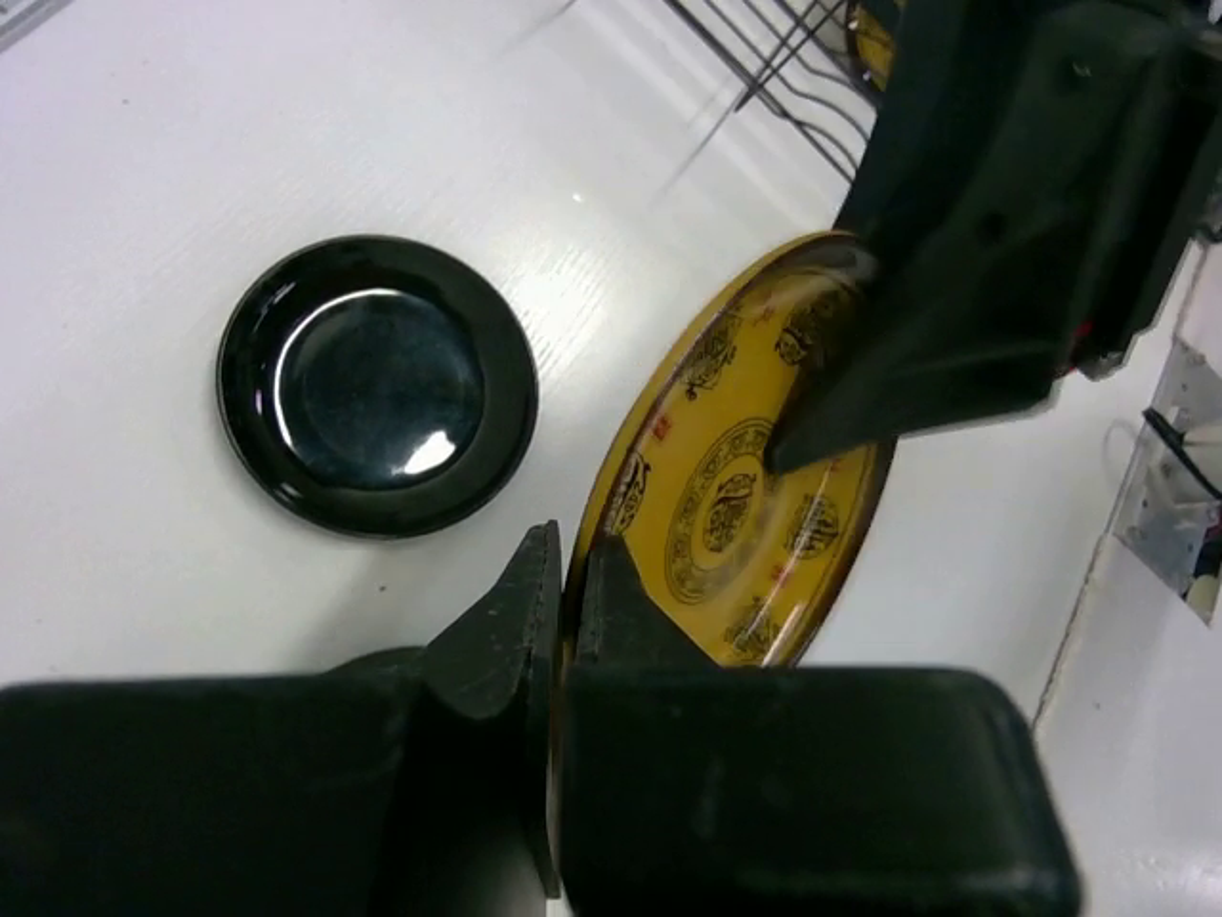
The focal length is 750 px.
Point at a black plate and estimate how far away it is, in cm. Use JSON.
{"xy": [379, 386], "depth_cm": 37.2}
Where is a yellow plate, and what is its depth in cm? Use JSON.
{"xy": [739, 549], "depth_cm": 21.9}
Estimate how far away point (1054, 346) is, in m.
0.19
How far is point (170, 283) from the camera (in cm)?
34.7
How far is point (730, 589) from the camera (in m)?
0.22
